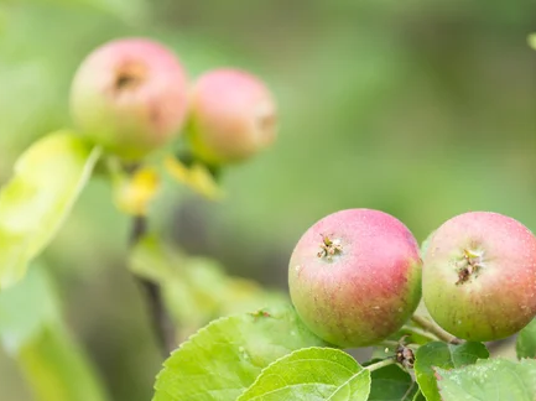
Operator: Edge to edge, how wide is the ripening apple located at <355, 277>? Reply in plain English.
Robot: For the ripening apple located at <355, 277>, the width is 43 mm.
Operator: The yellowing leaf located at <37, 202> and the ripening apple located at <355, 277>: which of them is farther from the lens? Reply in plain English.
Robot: Looking at the yellowing leaf located at <37, 202> and the ripening apple located at <355, 277>, the one further back is the yellowing leaf.
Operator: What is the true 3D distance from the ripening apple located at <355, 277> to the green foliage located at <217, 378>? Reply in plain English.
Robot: In the real scene, the ripening apple located at <355, 277> and the green foliage located at <217, 378> are separated by 61 mm, point to point.
